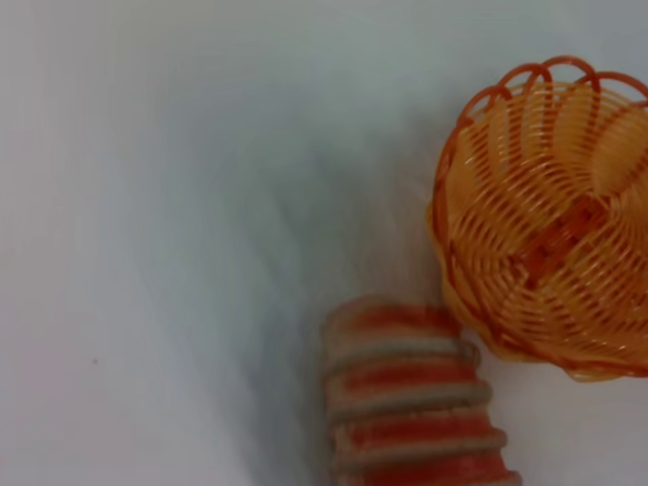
Of the bread at (415, 406) and point (226, 112), the more distant from the viewpoint is point (226, 112).
The distance from the bread at (415, 406) to point (169, 294) is 9 cm.
Measured from the camera, point (44, 404) is 19 cm away.
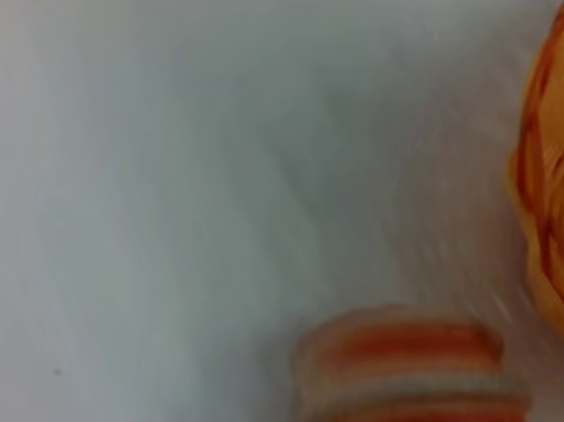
Of point (528, 48) and point (179, 45), the more distant from the viewpoint is point (528, 48).
The distance from point (487, 260) to point (3, 84) is 14 cm.
Measured from the camera, point (3, 84) is 23 cm away.
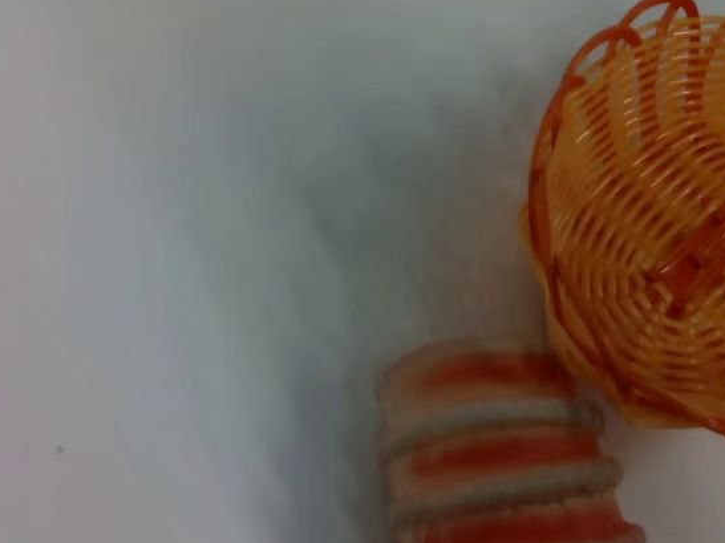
Of point (433, 460) and the basket at (675, 230), the more distant from the viewpoint is the basket at (675, 230).
The distance from point (238, 101) to the basket at (675, 230) is 14 cm.
Measured from the camera, point (238, 101) is 25 cm away.
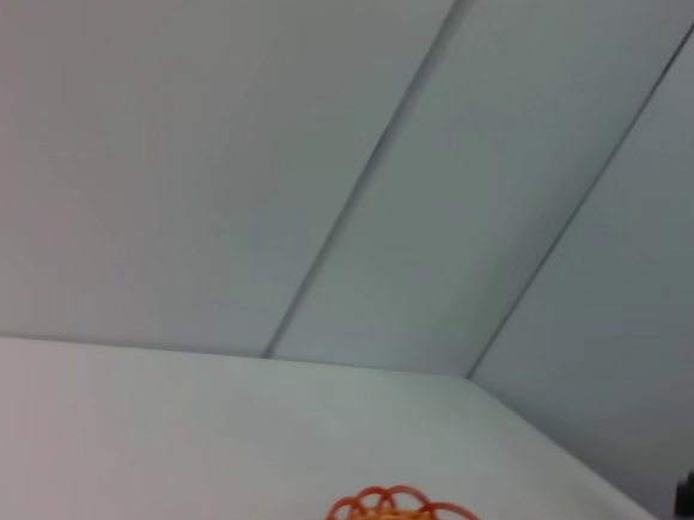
Of point (478, 159) and point (42, 427), the more distant from the viewpoint is point (478, 159).
The distance from point (643, 515) to point (2, 512) is 69 cm.
Measured from the camera, point (643, 515) is 79 cm away.
